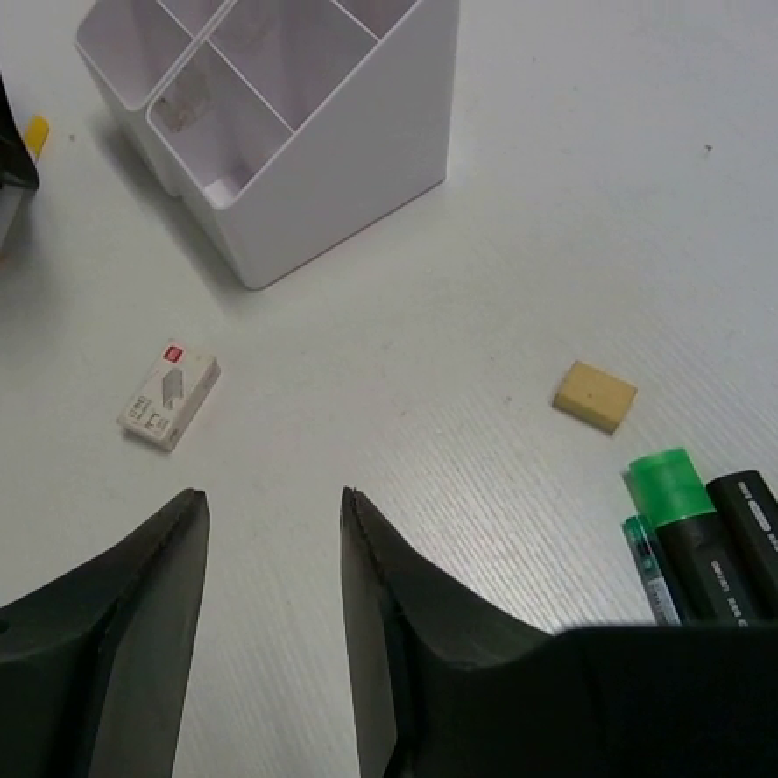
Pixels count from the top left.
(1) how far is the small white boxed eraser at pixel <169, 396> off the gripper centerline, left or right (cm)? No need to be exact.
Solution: left: 6 cm
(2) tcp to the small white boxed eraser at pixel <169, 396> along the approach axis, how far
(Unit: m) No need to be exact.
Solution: around 0.16 m
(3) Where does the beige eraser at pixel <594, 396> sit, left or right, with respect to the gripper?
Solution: right
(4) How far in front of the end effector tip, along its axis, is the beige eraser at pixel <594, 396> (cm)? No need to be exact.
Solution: around 14 cm
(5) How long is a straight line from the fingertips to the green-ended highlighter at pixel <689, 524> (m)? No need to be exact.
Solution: around 0.23 m
